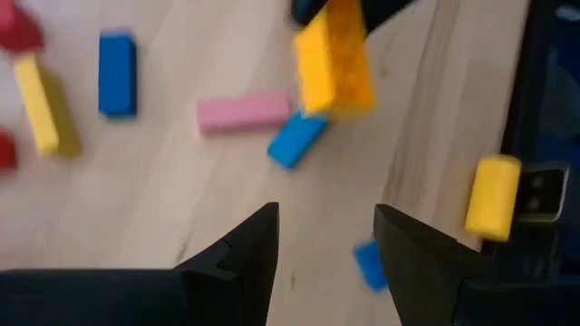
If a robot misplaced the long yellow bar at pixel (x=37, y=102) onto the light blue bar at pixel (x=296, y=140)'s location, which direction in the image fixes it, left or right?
left

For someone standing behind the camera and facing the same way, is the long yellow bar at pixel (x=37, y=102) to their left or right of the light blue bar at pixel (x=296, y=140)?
left

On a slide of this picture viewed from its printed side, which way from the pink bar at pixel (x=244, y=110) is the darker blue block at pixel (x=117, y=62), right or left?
left

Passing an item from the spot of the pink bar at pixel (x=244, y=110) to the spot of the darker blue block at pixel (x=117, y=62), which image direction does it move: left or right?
left

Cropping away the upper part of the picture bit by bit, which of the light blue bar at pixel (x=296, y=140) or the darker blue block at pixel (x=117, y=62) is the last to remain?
the light blue bar

